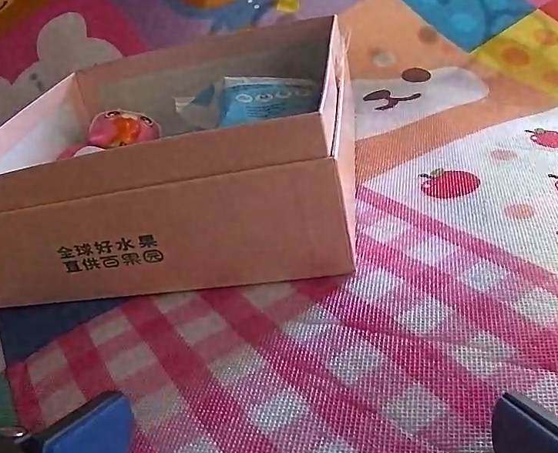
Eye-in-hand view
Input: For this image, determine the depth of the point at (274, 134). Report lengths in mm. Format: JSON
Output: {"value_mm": 204}
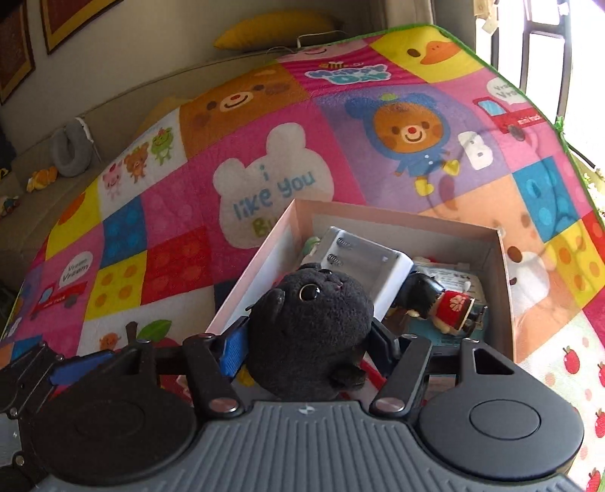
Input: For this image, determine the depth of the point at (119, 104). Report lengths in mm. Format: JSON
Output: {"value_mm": 886}
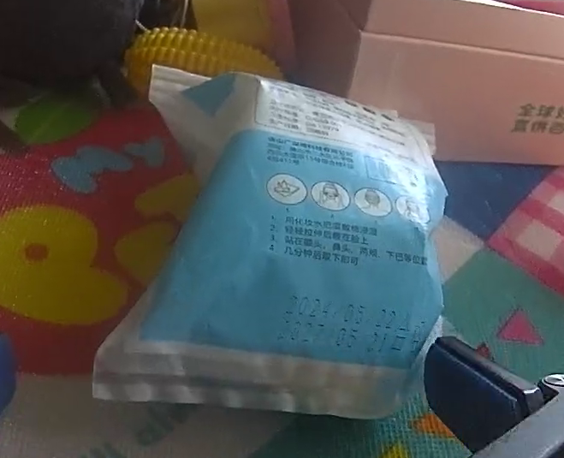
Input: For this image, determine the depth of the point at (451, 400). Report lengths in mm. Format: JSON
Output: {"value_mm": 127}
